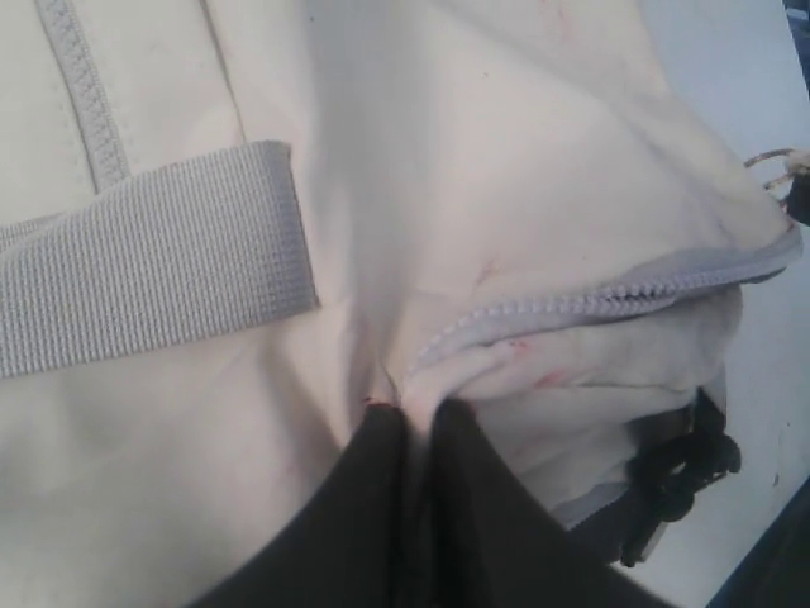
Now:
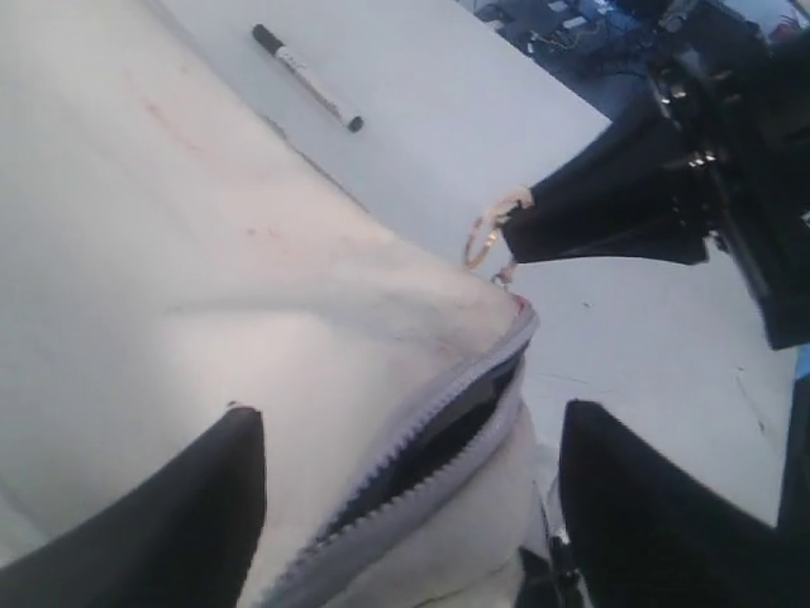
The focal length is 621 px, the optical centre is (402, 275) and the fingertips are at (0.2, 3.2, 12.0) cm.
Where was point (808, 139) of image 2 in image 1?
out of view
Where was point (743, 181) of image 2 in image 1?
out of view
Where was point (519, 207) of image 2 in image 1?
[809, 172]
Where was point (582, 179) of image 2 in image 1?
out of view
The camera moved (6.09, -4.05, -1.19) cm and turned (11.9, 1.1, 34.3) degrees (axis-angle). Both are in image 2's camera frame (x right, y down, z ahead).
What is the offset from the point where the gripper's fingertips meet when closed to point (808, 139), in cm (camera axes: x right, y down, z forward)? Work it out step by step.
Same point in image 1: out of view, so can't triangulate
Depth ≈ 18.4 cm
Right of the camera = (x - centre x) × depth / focal length = (808 - 402) × 18.4 / 621 = 12.0 cm
Down from the camera = (y - centre y) × depth / focal length = (139 - 275) × 18.4 / 621 = -4.0 cm
Offset = (right, down, depth) - fingertips = (12.0, -4.0, 18.4) - (0.2, 3.2, 12.0) = (11.8, -7.2, 6.4) cm
Is that point where the fingertips would close? no
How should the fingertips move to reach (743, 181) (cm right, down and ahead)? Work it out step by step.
Same point in image 1: out of view, so can't triangulate
Depth ≈ 19.7 cm
Right of the camera = (x - centre x) × depth / focal length = (743 - 402) × 19.7 / 621 = 10.8 cm
Down from the camera = (y - centre y) × depth / focal length = (181 - 275) × 19.7 / 621 = -3.0 cm
Offset = (right, down, depth) - fingertips = (10.8, -3.0, 19.7) - (0.2, 3.2, 12.0) = (10.6, -6.2, 7.7) cm
Is that point where the fingertips would close? no
